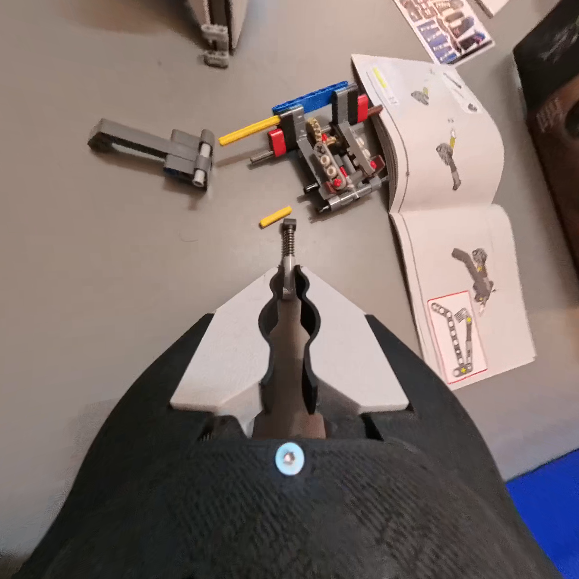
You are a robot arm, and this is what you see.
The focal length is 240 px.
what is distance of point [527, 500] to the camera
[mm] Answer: I'd estimate 158 millimetres.
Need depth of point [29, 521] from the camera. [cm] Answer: I'd estimate 11.1 centimetres.
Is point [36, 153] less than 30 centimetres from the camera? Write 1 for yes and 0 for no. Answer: 1
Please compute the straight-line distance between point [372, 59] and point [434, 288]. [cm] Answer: Somewhere around 19.1 centimetres.
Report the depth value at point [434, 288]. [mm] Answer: The depth is 181 millimetres.
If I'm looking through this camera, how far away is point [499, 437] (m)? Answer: Roughly 0.181 metres.
